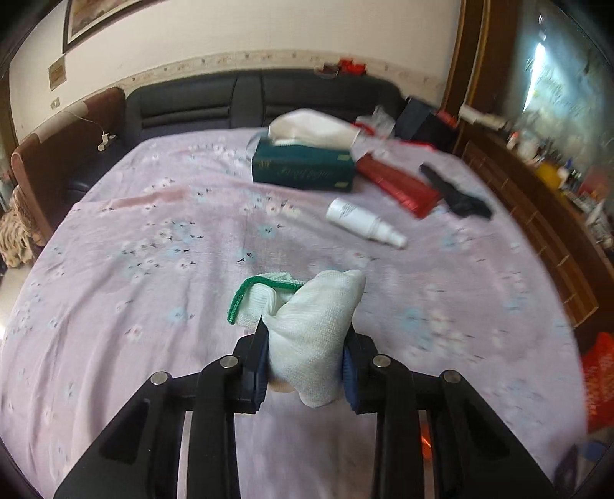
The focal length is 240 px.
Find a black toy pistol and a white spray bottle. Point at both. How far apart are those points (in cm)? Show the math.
Black toy pistol: pixel (457, 194), depth: about 34.7 cm
White spray bottle: pixel (365, 223), depth: about 26.3 cm
Offset in the image plane: about 21.3 cm
Depth offset = 34.7 - 26.3 = 8.4 cm
Distance = sqrt(offset in the image plane^2 + depth offset^2) = sqrt(21.3^2 + 8.4^2) = 22.9 cm
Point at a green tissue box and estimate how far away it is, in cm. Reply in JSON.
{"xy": [303, 171], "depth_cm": 30.5}
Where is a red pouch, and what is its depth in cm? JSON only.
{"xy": [399, 186], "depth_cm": 34.1}
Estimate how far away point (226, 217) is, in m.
0.28
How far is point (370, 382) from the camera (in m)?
0.07
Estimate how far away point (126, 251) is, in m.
0.23
